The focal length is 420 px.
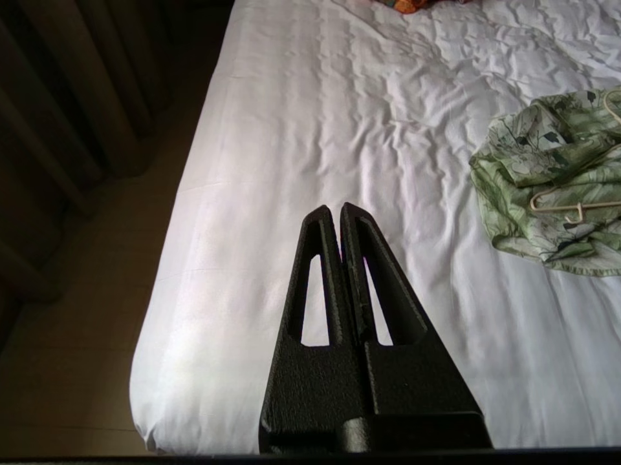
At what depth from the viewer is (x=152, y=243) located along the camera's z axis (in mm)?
1306

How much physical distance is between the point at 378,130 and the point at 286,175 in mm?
191

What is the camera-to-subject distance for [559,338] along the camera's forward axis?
20.10 inches

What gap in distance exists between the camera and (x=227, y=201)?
0.645 metres

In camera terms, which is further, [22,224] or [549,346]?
[22,224]

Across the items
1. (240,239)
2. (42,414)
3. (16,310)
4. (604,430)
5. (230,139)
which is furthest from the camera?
(16,310)

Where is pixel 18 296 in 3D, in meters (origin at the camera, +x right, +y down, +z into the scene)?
(-0.853, 0.188, 1.174)

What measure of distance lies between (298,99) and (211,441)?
1.936ft

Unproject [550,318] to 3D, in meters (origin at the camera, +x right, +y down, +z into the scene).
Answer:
(0.300, 0.108, 0.526)

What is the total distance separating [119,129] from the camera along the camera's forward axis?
1.335m

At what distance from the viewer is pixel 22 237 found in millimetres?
1214

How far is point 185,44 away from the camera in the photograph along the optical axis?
1966 mm

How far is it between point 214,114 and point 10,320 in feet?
3.018

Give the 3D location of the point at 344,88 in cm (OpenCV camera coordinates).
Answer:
(6.3, -27.5, 80.2)

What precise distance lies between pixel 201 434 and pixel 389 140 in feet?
1.749

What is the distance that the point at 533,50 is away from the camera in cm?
85.1

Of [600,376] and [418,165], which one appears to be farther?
[418,165]

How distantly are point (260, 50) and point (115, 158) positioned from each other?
2.565 ft

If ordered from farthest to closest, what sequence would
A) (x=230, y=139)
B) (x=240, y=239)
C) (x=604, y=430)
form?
(x=230, y=139) > (x=240, y=239) > (x=604, y=430)

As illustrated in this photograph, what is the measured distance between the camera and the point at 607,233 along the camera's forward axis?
589 mm

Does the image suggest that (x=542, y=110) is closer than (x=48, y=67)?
Yes

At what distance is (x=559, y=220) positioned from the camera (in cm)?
59.4

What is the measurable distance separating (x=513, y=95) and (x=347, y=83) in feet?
1.013
